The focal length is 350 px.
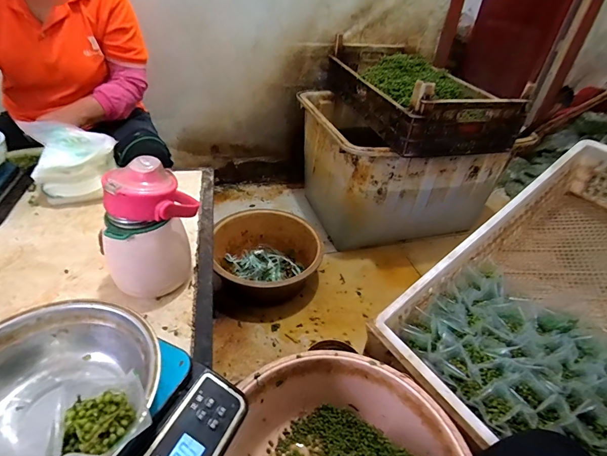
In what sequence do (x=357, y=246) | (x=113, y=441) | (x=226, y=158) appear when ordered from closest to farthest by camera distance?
(x=113, y=441)
(x=357, y=246)
(x=226, y=158)

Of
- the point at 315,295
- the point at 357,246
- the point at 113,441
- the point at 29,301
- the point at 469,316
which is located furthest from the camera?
the point at 357,246

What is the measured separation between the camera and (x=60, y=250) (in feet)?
1.900

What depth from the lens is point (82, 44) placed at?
0.882 metres

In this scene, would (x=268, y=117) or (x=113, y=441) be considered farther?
(x=268, y=117)

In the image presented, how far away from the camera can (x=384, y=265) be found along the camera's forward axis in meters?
1.285

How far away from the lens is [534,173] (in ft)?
6.038

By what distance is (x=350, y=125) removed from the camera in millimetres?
1477

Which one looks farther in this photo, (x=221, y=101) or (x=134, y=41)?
(x=221, y=101)

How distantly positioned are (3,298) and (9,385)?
222 millimetres

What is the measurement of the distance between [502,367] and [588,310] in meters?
0.273

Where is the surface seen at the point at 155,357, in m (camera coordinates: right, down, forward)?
(-0.139, 0.122, 0.331)

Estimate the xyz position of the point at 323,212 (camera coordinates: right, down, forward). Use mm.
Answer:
(79, -62, 1367)

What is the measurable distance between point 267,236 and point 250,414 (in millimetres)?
736

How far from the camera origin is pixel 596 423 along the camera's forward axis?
0.556 m

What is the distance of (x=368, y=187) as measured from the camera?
113.1 centimetres

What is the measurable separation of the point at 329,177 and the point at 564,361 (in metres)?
0.820

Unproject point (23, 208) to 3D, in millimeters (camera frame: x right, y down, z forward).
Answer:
(-522, -36, 652)

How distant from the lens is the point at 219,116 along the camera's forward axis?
1488mm

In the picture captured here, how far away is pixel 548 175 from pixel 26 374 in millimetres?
930

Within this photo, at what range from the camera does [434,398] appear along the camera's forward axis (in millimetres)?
584

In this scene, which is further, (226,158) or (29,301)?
(226,158)

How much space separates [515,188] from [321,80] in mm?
1158
